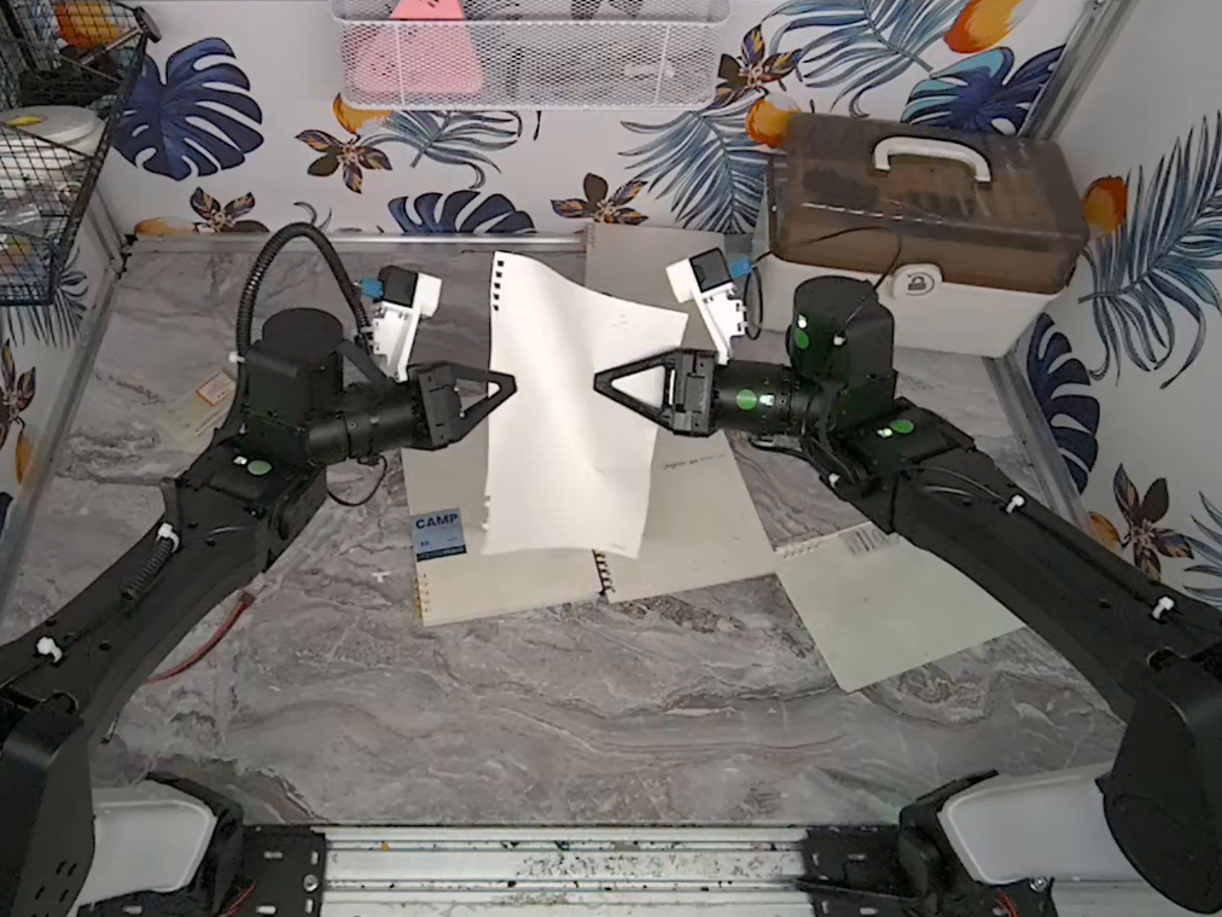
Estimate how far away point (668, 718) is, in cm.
84.9
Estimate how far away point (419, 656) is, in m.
0.89
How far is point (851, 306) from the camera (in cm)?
62.7
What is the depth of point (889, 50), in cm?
104.5
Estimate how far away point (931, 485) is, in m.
0.57
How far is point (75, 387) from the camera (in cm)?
114.5
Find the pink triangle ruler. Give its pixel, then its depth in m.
(400, 57), 0.892 m
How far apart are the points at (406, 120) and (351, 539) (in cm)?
51.8
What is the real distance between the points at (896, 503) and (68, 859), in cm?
52.1
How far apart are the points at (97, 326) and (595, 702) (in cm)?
80.8
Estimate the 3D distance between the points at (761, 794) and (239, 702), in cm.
49.0
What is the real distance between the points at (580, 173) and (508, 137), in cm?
11.8
